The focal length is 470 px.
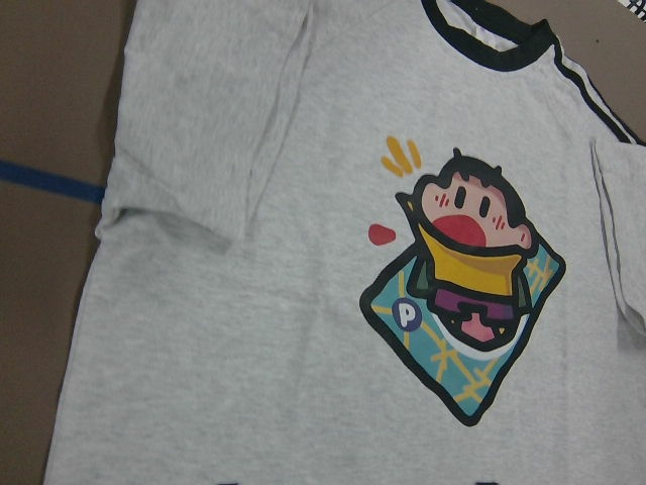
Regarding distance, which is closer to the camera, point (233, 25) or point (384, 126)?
point (233, 25)

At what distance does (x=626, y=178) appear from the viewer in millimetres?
440

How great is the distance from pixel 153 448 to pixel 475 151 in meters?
0.305

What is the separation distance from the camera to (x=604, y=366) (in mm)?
410

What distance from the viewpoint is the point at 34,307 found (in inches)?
9.21

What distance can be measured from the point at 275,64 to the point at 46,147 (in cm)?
13.9

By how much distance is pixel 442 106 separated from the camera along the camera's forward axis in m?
0.362

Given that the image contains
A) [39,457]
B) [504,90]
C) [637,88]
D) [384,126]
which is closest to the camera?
[39,457]

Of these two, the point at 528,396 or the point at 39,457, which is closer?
the point at 39,457

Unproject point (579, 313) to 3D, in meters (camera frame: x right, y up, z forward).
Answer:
(0.221, -0.059, 0.404)

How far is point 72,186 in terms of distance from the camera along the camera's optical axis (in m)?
0.246

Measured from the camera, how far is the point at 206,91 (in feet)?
0.896

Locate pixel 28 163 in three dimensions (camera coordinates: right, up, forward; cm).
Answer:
(-15.1, 4.2, 24.0)

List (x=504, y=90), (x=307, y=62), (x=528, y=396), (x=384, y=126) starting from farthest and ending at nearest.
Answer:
(x=504, y=90) → (x=528, y=396) → (x=384, y=126) → (x=307, y=62)

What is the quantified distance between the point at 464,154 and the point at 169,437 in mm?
285

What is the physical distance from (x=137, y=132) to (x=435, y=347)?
0.777 feet

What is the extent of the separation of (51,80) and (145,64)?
0.049 metres

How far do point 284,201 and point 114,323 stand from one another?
120 millimetres

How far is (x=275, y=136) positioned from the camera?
29.5cm

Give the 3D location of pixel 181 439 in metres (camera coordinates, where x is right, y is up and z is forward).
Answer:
(-0.076, -0.103, 0.250)

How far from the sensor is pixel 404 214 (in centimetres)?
33.8

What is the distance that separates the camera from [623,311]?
423 millimetres

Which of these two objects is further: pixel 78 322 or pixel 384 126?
pixel 384 126
